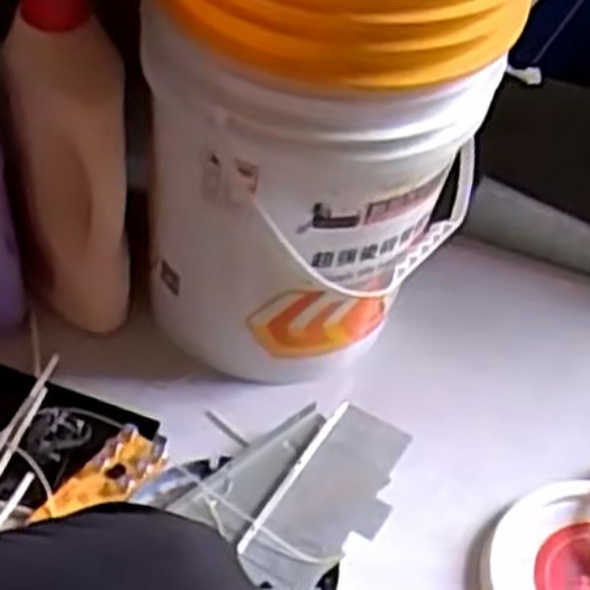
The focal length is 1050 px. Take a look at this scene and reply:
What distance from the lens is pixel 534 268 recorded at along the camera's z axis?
122.7 centimetres

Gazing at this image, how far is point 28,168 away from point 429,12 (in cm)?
40.6

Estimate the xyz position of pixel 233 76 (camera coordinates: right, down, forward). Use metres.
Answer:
(-0.047, -0.159, 0.793)

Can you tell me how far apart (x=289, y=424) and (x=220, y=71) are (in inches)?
13.93

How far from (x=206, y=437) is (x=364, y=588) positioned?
0.706ft

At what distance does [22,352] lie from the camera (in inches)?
40.09

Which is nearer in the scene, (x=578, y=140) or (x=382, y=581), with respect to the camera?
(x=382, y=581)

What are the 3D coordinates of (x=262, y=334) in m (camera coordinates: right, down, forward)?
(-0.032, 0.039, 1.016)

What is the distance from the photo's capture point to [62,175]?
37.46 inches

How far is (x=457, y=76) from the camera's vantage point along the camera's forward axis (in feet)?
2.654

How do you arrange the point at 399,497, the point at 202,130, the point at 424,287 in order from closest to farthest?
the point at 202,130
the point at 399,497
the point at 424,287

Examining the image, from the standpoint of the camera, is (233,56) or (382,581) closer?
(233,56)

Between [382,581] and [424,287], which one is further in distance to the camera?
[424,287]

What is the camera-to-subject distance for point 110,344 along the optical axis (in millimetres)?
1070

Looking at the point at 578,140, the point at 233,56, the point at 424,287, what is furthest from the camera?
the point at 578,140

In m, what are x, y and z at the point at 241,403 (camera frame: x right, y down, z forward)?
(-0.054, 0.109, 1.044)

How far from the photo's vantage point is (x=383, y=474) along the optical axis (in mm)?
966

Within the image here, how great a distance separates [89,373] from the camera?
1.054 metres

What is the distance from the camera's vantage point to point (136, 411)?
3.238 ft

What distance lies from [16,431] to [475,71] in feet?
1.622

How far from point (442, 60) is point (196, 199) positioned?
24.6 cm

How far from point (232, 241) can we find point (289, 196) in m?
0.087

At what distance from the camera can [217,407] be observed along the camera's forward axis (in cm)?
104.1
